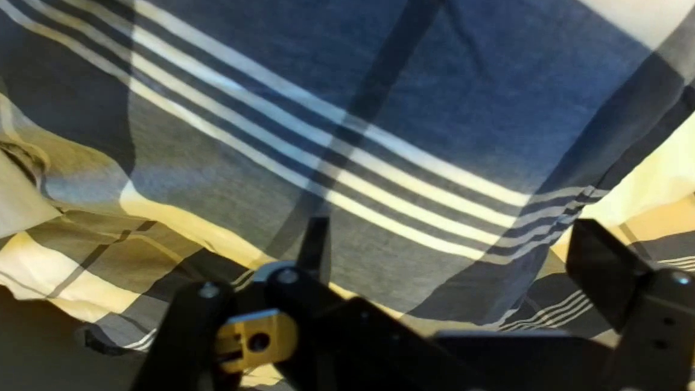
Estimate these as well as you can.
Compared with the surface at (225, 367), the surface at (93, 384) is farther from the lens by 1554 mm.
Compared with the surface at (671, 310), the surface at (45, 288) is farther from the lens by 473 mm.
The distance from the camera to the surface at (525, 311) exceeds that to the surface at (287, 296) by 510 mm.
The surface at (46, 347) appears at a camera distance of 1585 mm.
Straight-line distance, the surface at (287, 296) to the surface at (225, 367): 24 mm.
